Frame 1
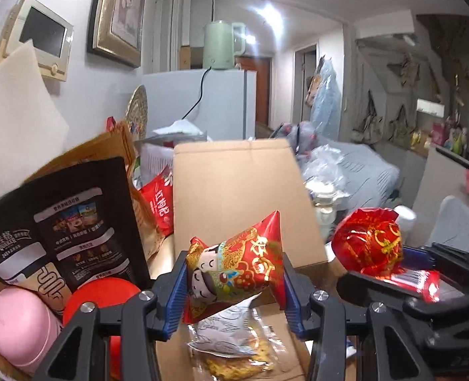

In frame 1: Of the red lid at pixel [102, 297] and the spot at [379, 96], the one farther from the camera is the spot at [379, 96].
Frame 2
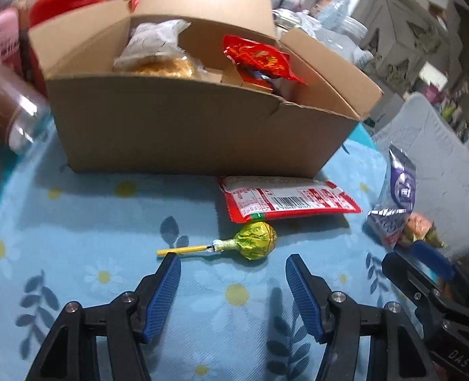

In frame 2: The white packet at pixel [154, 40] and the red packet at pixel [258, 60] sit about 12.2 cm from each other.
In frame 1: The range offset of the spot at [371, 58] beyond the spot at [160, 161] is 97.6 cm.
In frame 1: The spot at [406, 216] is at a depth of 21.4 cm.
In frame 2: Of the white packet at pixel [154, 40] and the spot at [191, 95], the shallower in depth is the spot at [191, 95].
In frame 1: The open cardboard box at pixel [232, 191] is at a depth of 32.5 cm.
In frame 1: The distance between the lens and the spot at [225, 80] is 79.0 cm.
